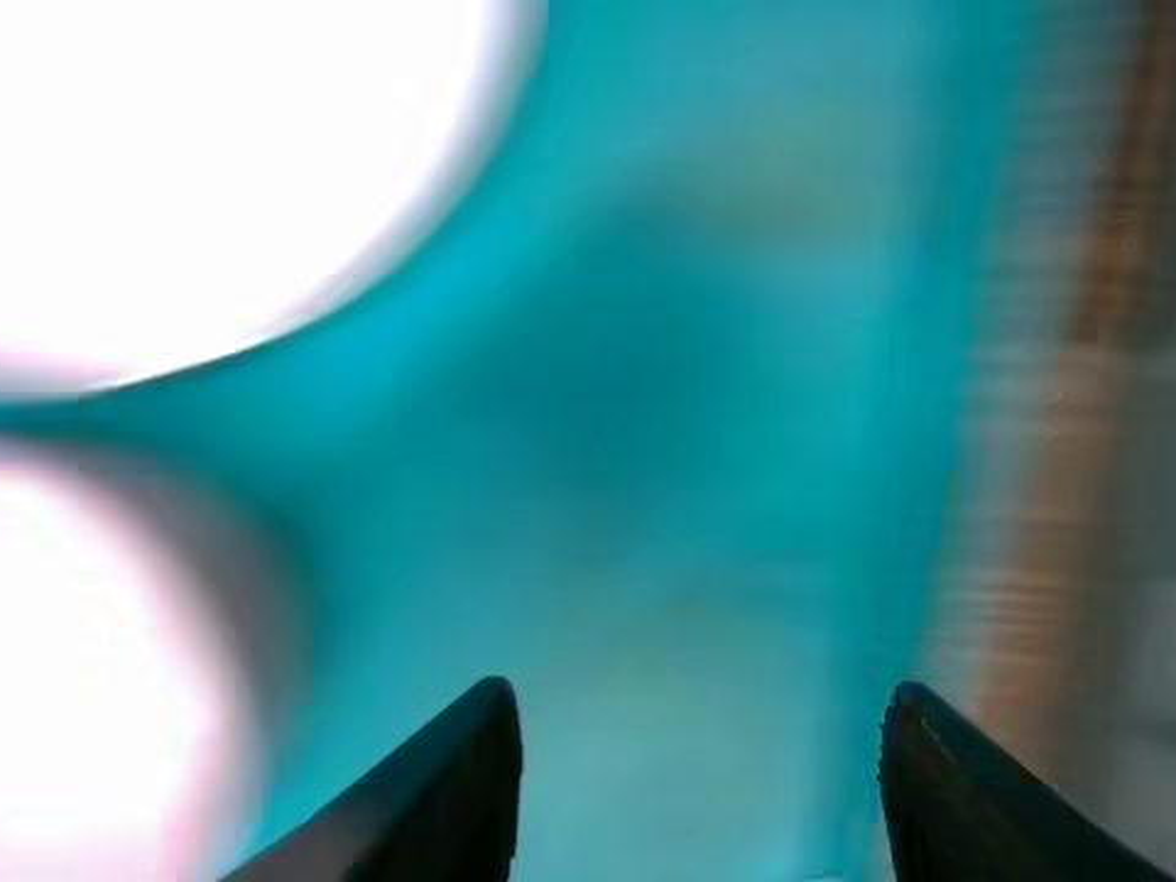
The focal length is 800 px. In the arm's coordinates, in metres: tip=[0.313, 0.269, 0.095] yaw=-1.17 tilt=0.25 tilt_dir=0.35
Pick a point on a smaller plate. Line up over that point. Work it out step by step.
Smaller plate: at (45, 662)
Going straight down, the gripper lands at: (696, 513)
Gap right in the picture ≈ -0.154 m
Gap up in the picture ≈ -0.036 m
Picture right, in the arm's axes = (cos(yaw), sin(yaw)) = (cos(-1.17), sin(-1.17)) = (0.390, -0.921)
Picture up, in the arm's axes = (-sin(yaw), cos(yaw)) = (0.921, 0.390)
Move = gap right × picture right + gap up × picture up = -0.154 × (0.390, -0.921) + (-0.036) × (0.921, 0.390) = (-0.093, 0.128) m
New position = tip + move = (0.313, 0.269) + (-0.093, 0.128) = (0.220, 0.397) m
Distance to move = √((-0.093)² + 0.128²) = 0.158 m
Lined up before the move (within 0.02 m)? 0.158 ≥ 0.02, so no
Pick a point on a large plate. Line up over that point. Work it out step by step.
Large plate: at (167, 148)
Going straight down, the gripper lands at: (696, 513)
Gap right in the picture ≈ -0.115 m
Gap up in the picture ≈ 0.082 m
Picture right, in the arm's axes = (cos(yaw), sin(yaw)) = (cos(-1.17), sin(-1.17)) = (0.390, -0.921)
Picture up, in the arm's axes = (-sin(yaw), cos(yaw)) = (0.921, 0.390)
Move = gap right × picture right + gap up × picture up = -0.115 × (0.390, -0.921) + 0.082 × (0.921, 0.390) = (0.031, 0.138) m
New position = tip + move = (0.313, 0.269) + (0.031, 0.138) = (0.344, 0.407) m
Distance to move = √(0.031² + 0.138²) = 0.141 m
Lined up before the move (within 0.02 m)? 0.141 ≥ 0.02, so no
